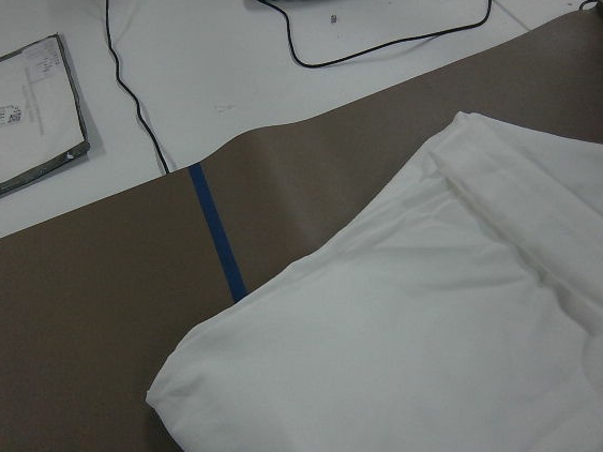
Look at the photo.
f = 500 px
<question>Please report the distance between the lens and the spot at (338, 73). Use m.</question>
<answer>It's roughly 0.584 m from the lens.</answer>
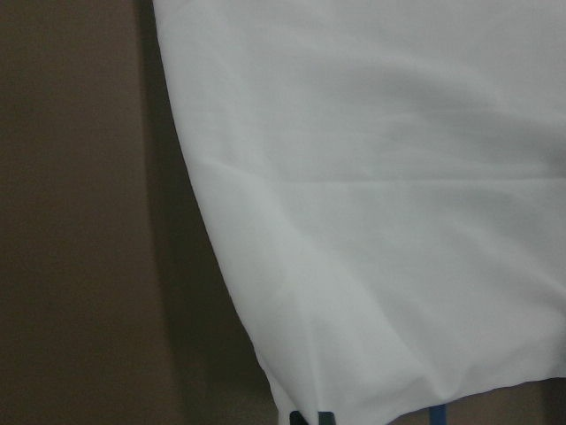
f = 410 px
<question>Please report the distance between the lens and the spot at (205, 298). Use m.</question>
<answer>It's roughly 0.194 m from the lens.</answer>
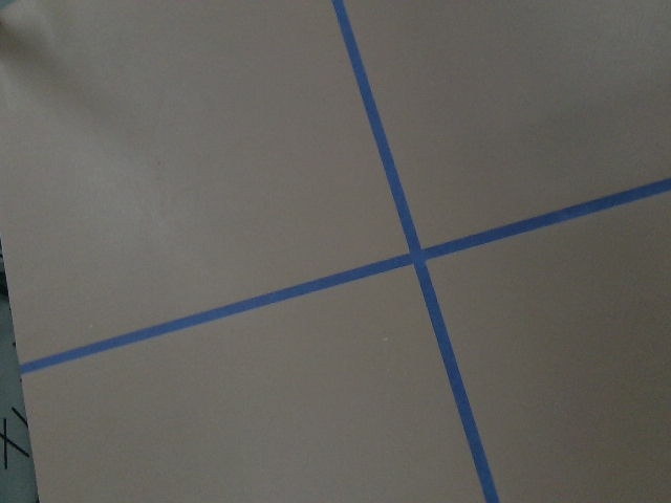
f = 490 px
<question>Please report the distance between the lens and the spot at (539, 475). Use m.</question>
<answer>It's roughly 0.367 m from the lens.</answer>
